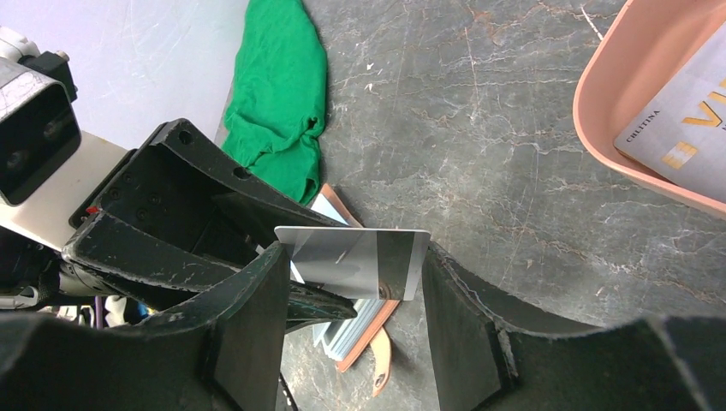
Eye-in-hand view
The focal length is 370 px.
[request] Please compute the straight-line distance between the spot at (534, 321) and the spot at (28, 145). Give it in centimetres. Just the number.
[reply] 18.3
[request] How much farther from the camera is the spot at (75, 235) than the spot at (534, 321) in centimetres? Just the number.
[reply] 8.2
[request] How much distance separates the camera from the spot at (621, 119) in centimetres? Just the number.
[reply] 18.8
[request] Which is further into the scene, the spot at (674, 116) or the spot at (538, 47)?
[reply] spot at (538, 47)
